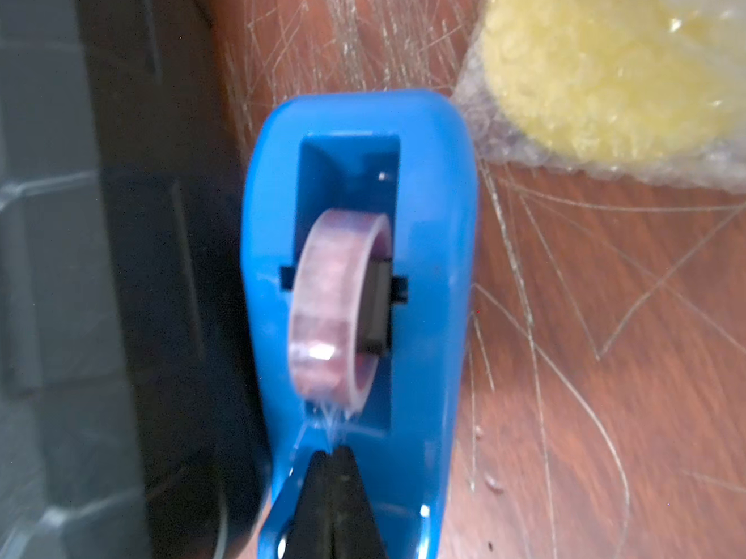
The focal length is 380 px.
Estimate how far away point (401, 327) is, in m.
0.085
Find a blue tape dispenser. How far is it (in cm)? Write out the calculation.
Position in the image: (361, 156)
Edges: (250, 329), (463, 346)
Apparent span = √((463 − 250)² + (346 − 329)²) = 214 px
True span ≈ 5.1 cm
Distance = focal length × true span / apparent span = 380 × 5.1 / 214 = 9.1 cm
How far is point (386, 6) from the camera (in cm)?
12.9
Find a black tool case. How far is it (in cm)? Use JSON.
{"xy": [37, 435], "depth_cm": 7.4}
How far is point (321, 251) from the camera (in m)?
0.079
